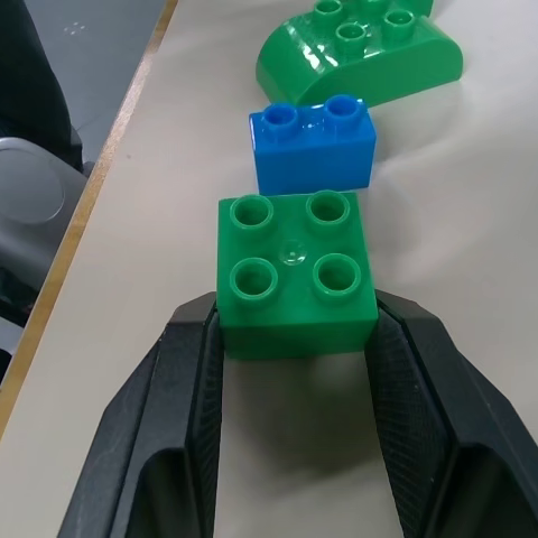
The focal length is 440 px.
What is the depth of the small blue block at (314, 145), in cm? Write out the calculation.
Physical size ≈ 3.1 cm
Endpoints: (253, 152), (375, 139)
Size in pixels = √((375 - 253)² + (152 - 139)²) = 123 px
Depth = focal length × physical size / size in pixels = 440 × 3.1 / 123 = 11.1 cm
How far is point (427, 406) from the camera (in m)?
0.062
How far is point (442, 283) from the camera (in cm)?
11.1
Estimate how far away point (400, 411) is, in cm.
7.3
